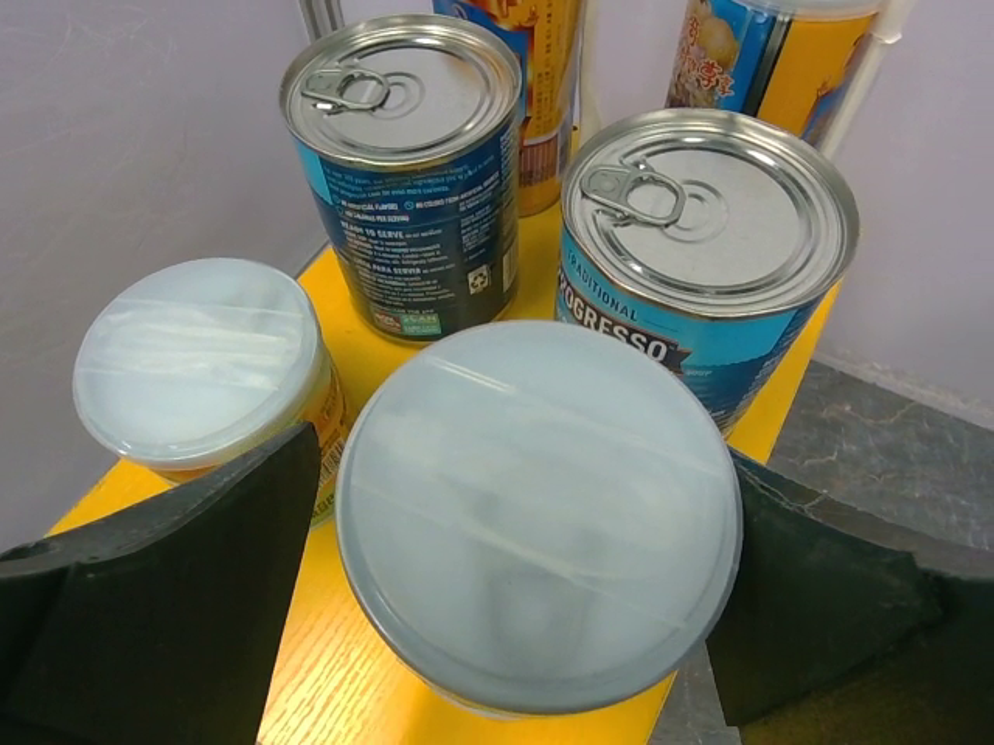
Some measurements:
**Question:** How wide is the white-lidded orange can at (536,520) where the fingers would close on it? Roughly is fine.
**Answer:** Measured across, the white-lidded orange can at (536,520) comes to 7 centimetres.

